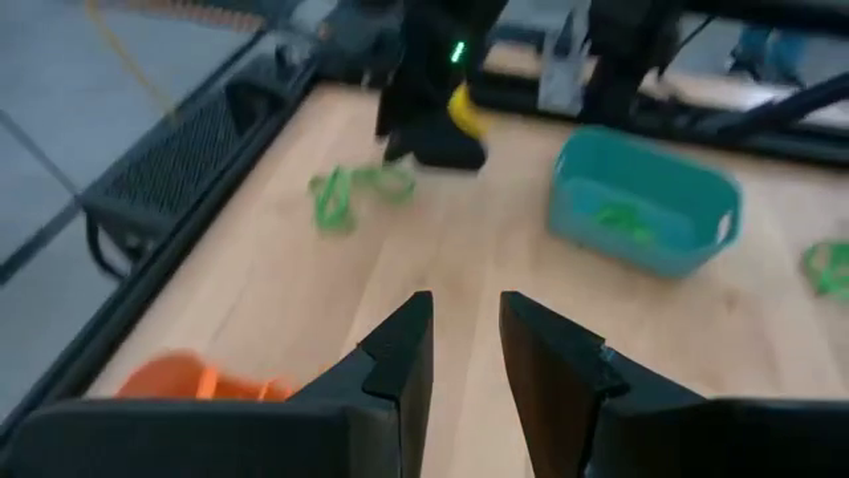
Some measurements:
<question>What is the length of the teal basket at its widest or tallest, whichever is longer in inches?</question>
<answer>6</answer>
